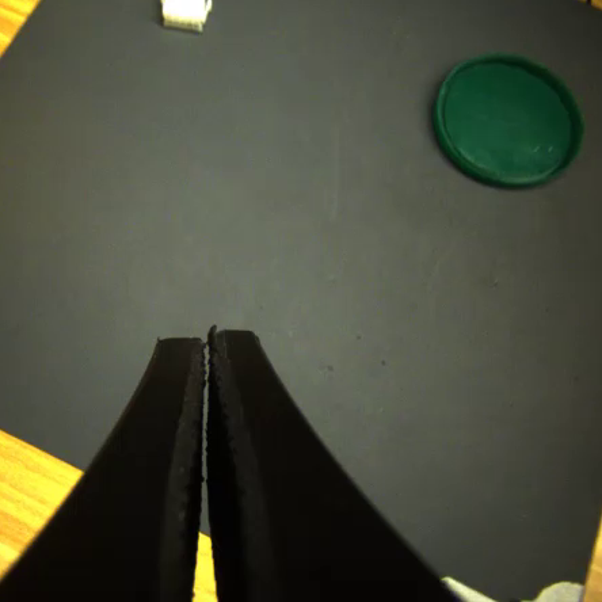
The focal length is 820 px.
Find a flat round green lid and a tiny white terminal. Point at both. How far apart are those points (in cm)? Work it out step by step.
Flat round green lid: pixel (509, 119), depth ≈ 39.7 cm
Tiny white terminal: pixel (185, 7), depth ≈ 40.5 cm
Offset across the image ≈ 16.5 cm
Depth offset = 40.5 − 39.7 = 0.8 cm
Total distance = √(offset across the image² + depth offset²) = √(16.5² + 0.8²) = 16.5 cm
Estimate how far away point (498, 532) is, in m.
0.34
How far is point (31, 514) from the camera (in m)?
0.33
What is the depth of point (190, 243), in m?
0.37
